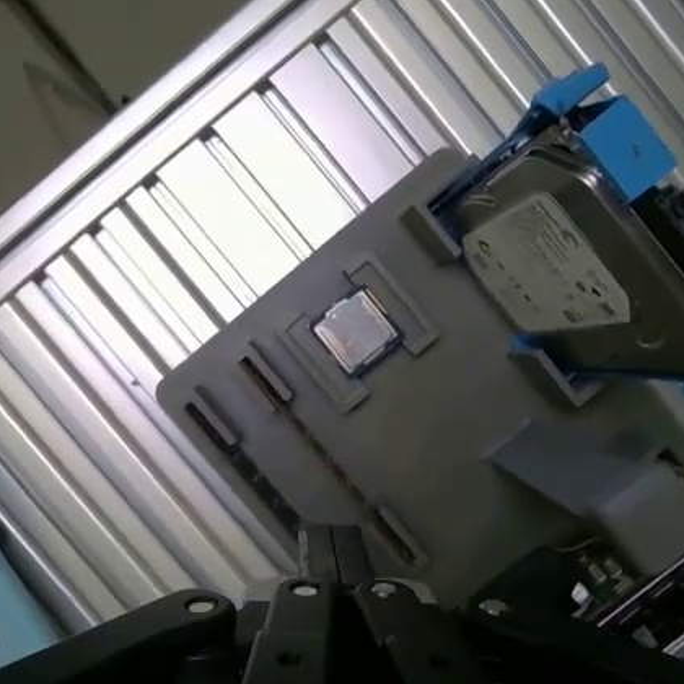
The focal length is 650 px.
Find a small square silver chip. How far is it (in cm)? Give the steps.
Location: (357, 333)
Edge pixels: (335, 304), (375, 357)
Size in the image = sqrt((375 - 335)^2 + (357 - 304)^2) = 66 px
Real size ≈ 3.4 cm
Distance from the camera = focal length * real size / size in the image = 650 * 3.4 / 66 = 33.5 cm
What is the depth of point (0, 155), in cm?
109.1
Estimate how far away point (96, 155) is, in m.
0.34
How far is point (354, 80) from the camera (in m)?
0.34
